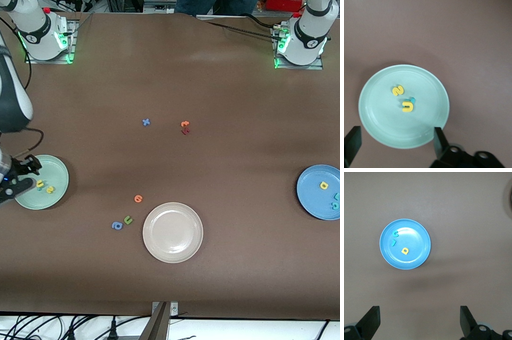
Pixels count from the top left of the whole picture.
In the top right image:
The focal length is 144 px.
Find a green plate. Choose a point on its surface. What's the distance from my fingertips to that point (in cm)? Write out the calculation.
Where the fingertips would meet: pixel (398, 131), depth ≈ 16.4 cm
Green plate: pixel (381, 126), depth ≈ 34.5 cm
Ahead = object depth − fingertip depth = 34.5 − 16.4 = 18.1 cm
Right of the fingertips ≈ -5.3 cm
Down from the fingertips ≈ 5.5 cm
Straight-line distance = √(ahead² + right² + down²) = √(18.1² + (-5.3)² + 5.5²) = 19.6 cm
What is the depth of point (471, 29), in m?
0.30
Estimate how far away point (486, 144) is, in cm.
36.3
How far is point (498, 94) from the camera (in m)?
0.34
